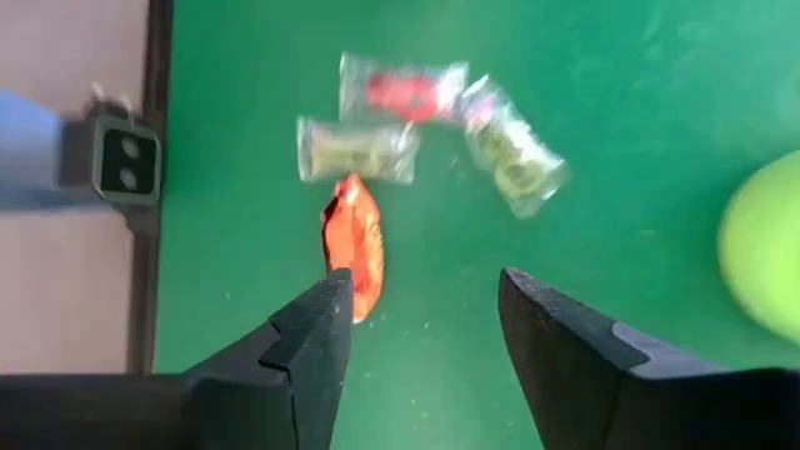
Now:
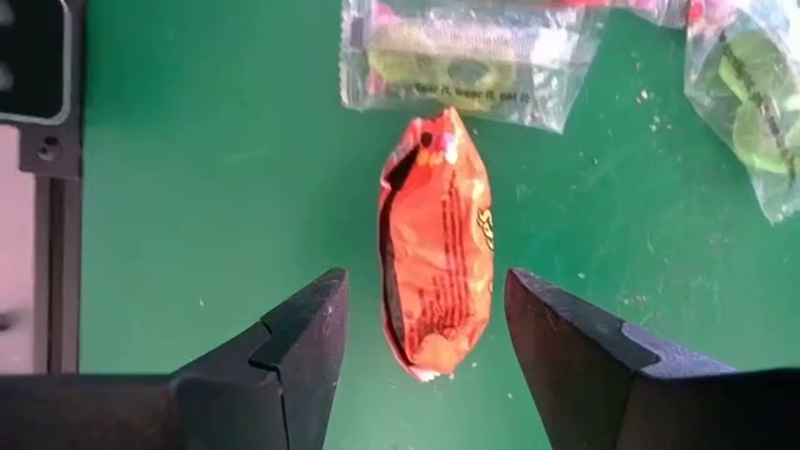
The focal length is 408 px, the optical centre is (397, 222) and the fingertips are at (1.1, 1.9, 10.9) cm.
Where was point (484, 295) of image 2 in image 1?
[376, 270]
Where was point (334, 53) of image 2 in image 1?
[294, 155]
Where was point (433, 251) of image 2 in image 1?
[348, 250]
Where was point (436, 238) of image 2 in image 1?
[349, 242]
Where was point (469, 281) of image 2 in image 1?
[368, 263]
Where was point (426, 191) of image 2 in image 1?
[342, 219]
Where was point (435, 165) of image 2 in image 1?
[346, 204]
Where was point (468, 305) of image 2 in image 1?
[369, 276]
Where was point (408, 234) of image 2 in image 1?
[335, 242]
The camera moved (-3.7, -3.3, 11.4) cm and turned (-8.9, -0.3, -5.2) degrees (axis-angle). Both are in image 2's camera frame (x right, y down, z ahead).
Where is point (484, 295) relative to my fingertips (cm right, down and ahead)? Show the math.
Match in image 1: (376, 270)
Lens distortion: small
Corrected for the turn = (376, 270) rotated by (8.9, 0.3, 5.2) degrees = (377, 204)
Shift in x = 377 - 484 = -107 px
Pixels from centre = 377 - 397 = -20 px
Depth = (focal length * move right - pixels from centre * move ahead) / shift = (408 * (-3.7) - (-20) * 11.4) / (-107) = (-1509.6 - (-228)) / (-107) = -1281.6 / (-107) = 12.0 cm
Right of the camera = (x - centre x) * depth / focal length = (484 - 397) * 12.0 / 408 = 2.6 cm
Down from the camera = (y - centre y) * depth / focal length = (295 - 222) * 12.0 / 408 = 2.1 cm
From the fingertips = (right, down, depth) - fingertips = (2.6, 2.1, 12.0) - (1.1, 1.9, 10.9) = (1.5, 0.2, 1.1) cm
If I closed now, would that point be between the fingertips? maybe
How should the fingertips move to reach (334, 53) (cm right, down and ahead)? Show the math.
Match in image 1: (294, 155)
Lens distortion: small
Corrected for the turn = (294, 155) rotated by (8.9, 0.3, 5.2) degrees = (302, 78)
Shift in x = 302 - 334 = -32 px
Pixels from centre = 302 - 397 = -95 px
Depth = (focal length * move right - pixels from centre * move ahead) / shift = (408 * (-3.7) - (-95) * 11.4) / (-32) = (-1509.6 - (-1083)) / (-32) = -426.6 / (-32) = 13.3 cm
Right of the camera = (x - centre x) * depth / focal length = (334 - 397) * 13.3 / 408 = -2.1 cm
Down from the camera = (y - centre y) * depth / focal length = (53 - 222) * 13.3 / 408 = -5.5 cm
From the fingertips = (right, down, depth) - fingertips = (-2.1, -5.5, 13.3) - (1.1, 1.9, 10.9) = (-3.2, -7.4, 2.4) cm
If I closed now, would that point be between the fingertips? no
